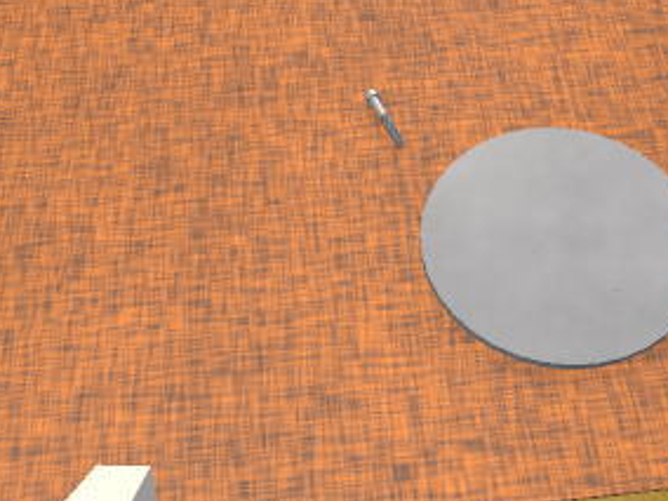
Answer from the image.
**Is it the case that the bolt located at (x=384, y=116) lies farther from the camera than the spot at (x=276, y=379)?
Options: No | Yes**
Yes

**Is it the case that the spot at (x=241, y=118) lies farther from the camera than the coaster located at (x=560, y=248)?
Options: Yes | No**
Yes

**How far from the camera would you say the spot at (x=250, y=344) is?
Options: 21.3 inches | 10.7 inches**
10.7 inches

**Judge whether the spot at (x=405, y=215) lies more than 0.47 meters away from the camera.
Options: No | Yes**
No

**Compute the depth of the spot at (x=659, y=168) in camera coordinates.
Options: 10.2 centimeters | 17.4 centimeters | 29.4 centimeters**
29.4 centimeters

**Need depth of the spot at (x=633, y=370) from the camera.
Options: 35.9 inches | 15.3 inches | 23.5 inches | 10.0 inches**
10.0 inches

